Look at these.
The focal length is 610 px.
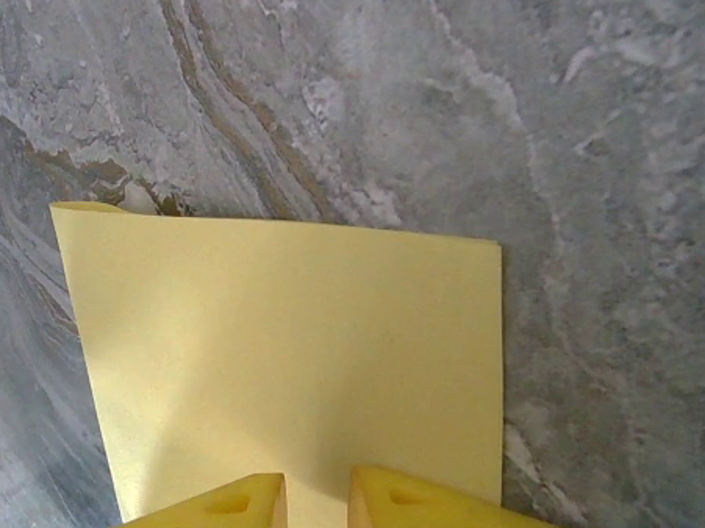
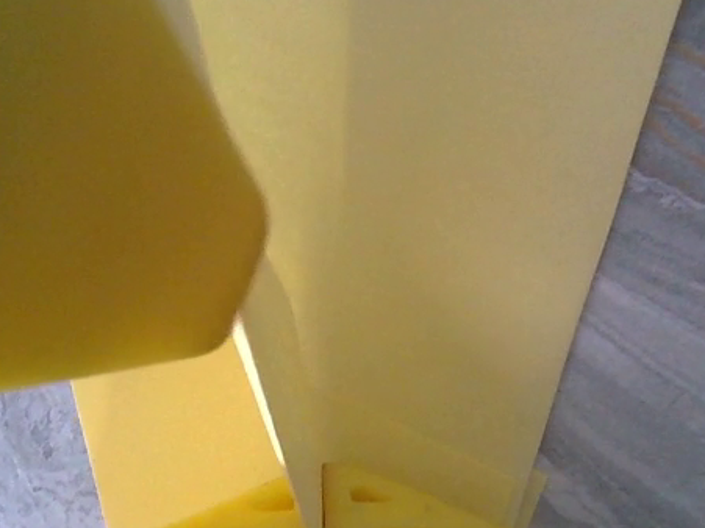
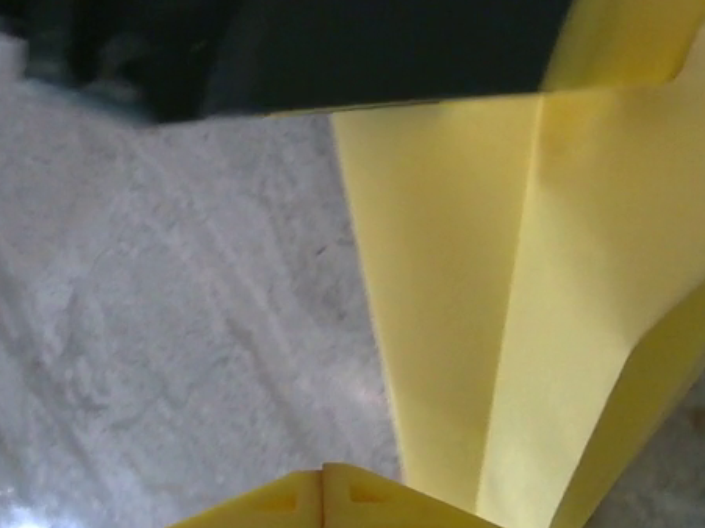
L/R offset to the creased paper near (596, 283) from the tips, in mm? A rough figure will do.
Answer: 44 millimeters to the right
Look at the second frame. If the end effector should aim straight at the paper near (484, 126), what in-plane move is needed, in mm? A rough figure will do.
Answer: 26 millimeters to the right / 51 millimeters up
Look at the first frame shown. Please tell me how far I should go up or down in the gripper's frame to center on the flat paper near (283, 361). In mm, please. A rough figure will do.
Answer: 18 millimeters up
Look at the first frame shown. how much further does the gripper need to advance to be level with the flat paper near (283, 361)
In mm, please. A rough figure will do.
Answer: roughly 11 millimeters
